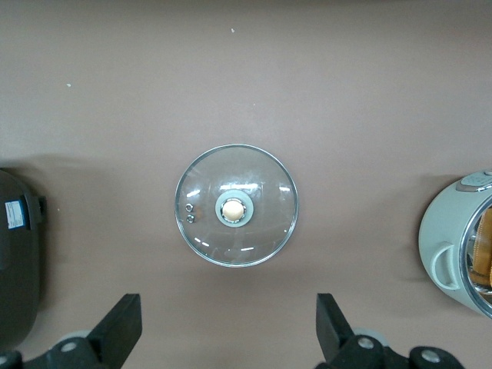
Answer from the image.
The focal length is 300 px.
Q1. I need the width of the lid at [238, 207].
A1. 23.9 centimeters or so.

